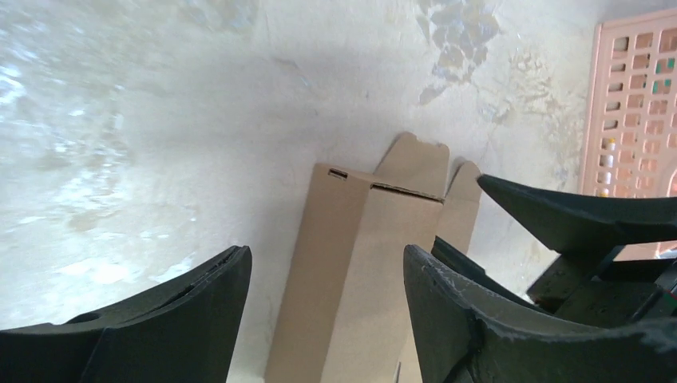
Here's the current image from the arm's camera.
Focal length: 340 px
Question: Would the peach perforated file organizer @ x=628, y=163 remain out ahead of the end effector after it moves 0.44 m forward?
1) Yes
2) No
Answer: 2)

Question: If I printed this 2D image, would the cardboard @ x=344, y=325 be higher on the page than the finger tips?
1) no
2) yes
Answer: 1)

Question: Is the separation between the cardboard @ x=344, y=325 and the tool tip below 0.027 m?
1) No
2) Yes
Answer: 1)

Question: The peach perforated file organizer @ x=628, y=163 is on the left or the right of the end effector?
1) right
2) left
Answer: 1)

